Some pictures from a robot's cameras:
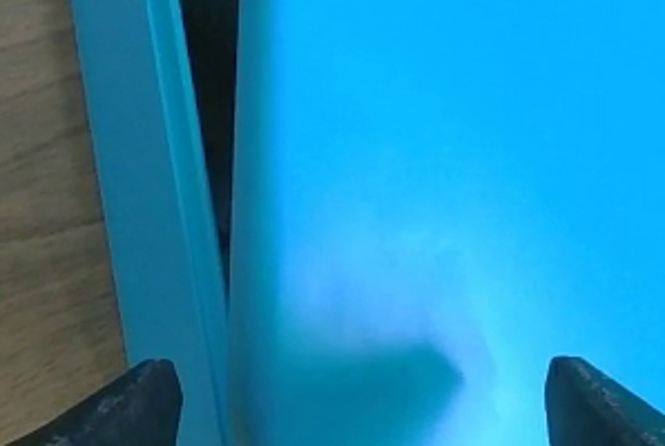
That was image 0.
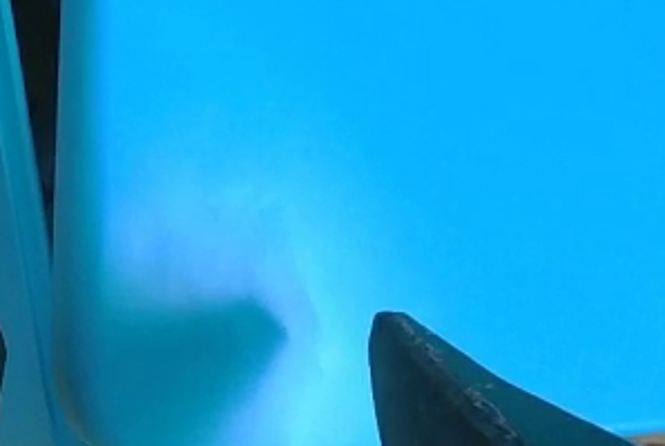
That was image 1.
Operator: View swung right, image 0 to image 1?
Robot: Yes.
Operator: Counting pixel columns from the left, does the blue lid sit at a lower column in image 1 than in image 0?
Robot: Yes.
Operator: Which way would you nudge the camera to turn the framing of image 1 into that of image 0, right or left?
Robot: Left.
